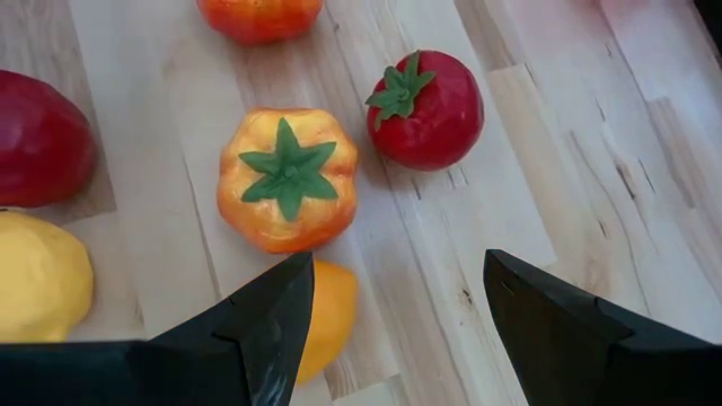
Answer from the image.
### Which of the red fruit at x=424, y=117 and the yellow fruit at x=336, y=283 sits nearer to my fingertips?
yellow fruit

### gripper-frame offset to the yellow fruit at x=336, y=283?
left by 2.7 cm / down by 4.8 cm / forward by 7.0 cm

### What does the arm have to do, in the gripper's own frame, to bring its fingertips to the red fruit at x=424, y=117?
right by 2.0 cm / up by 3.2 cm / forward by 10.6 cm

